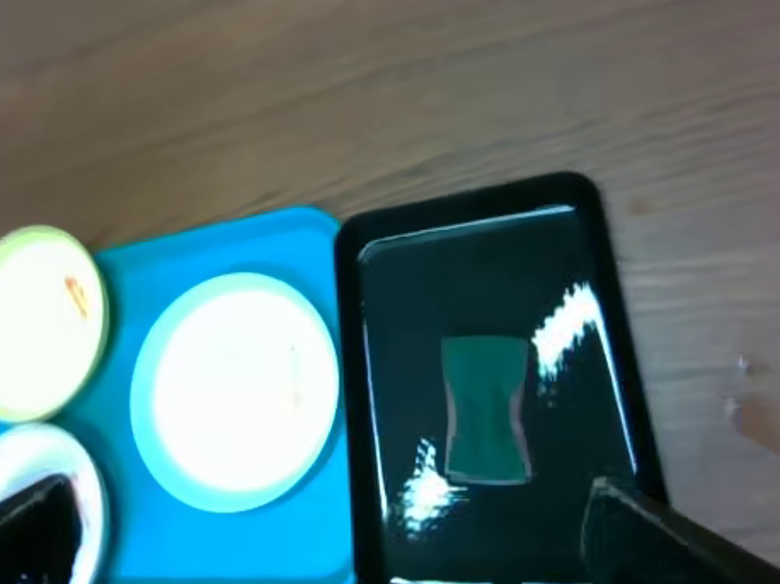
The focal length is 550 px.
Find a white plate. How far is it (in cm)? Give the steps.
Position in the image: (234, 392)
Edge pixels: (235, 274), (235, 511)
Size in the image = 511 - 274 = 237 px
True size: about 18.7 cm
Distance from the camera = focal length * true size / size in the image = 550 * 18.7 / 237 = 43.4 cm
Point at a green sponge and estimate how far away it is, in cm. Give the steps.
Position in the image: (487, 360)
Edge pixels: (485, 336), (487, 484)
Size in the image = sqrt((487 - 485)^2 + (484 - 336)^2) = 148 px
True size: about 9.6 cm
Distance from the camera = focal length * true size / size in the image = 550 * 9.6 / 148 = 35.7 cm
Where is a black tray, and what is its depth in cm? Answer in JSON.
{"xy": [487, 261], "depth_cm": 40.8}
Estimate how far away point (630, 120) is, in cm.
40.2
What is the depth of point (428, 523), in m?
0.376
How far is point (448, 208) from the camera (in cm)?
41.0
